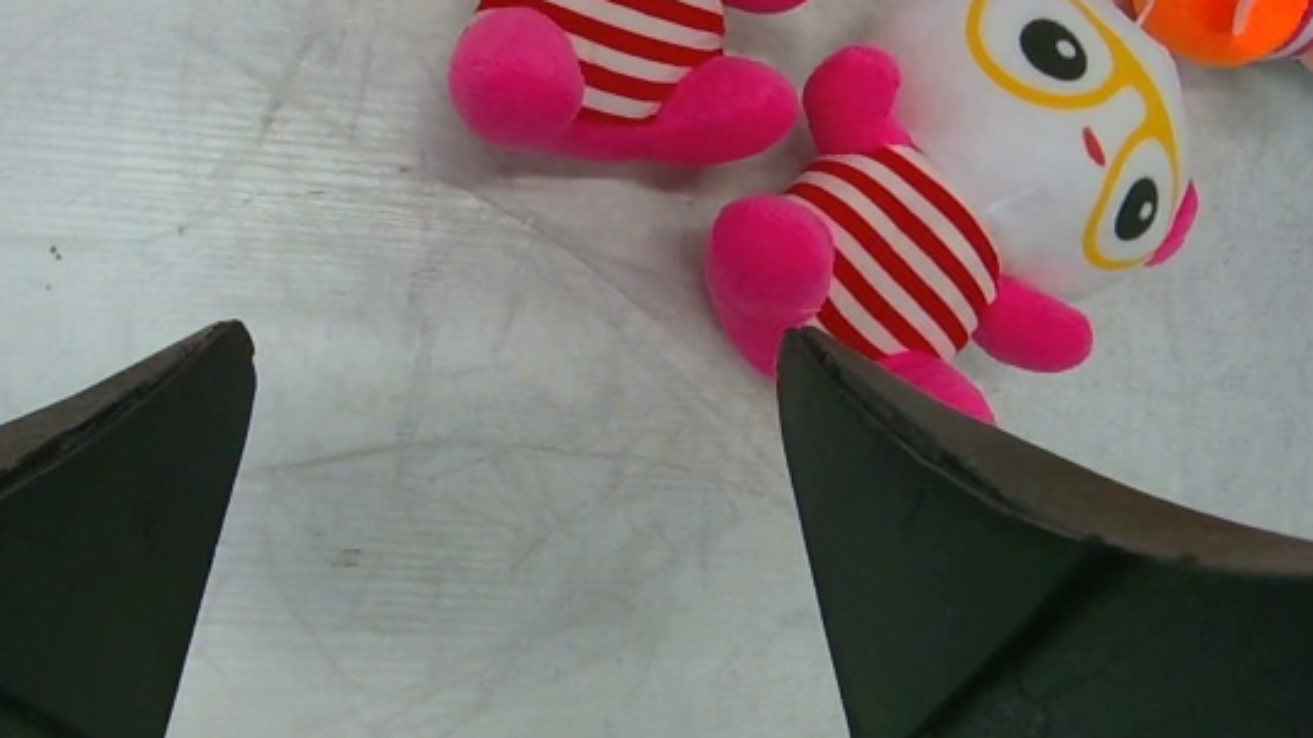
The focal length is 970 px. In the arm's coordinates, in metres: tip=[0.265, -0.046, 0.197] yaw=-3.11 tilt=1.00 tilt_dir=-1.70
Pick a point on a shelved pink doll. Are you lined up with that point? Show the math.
Shelved pink doll: at (1000, 172)
Spot straight below the gripper: (415, 336)
Gap right in the picture ≈ 0.173 m
Gap up in the picture ≈ 0.052 m
Picture right, in the arm's axes = (cos(yaw), sin(yaw)) = (cos(-3.11), sin(-3.11)) = (-1.000, -0.032)
Picture up, in the arm's axes = (-sin(yaw), cos(yaw)) = (0.032, -1.000)
Move = gap right * picture right + gap up * picture up = 0.173 * (-1.000, -0.032) + 0.052 * (0.032, -1.000) = (-0.171, -0.058) m
Goal = tip + move = (0.265, -0.046) + (-0.171, -0.058) = (0.094, -0.104) m
Length of the move = sqrt((-0.171)^2 + (-0.058)^2) = 0.181 m
Lined up (within 0.02 m)? 0.181 >= 0.02, so no
